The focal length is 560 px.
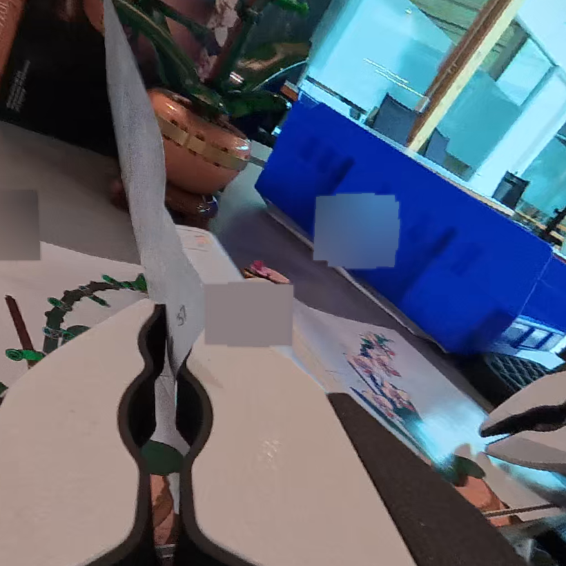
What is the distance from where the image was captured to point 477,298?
0.471 m

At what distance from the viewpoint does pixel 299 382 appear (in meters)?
0.100

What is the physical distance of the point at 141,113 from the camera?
0.112 meters

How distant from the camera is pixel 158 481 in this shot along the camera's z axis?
16.5 centimetres

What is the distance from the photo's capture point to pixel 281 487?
7.7cm

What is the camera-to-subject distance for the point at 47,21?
36.2 cm

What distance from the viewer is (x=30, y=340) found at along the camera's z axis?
0.619ft
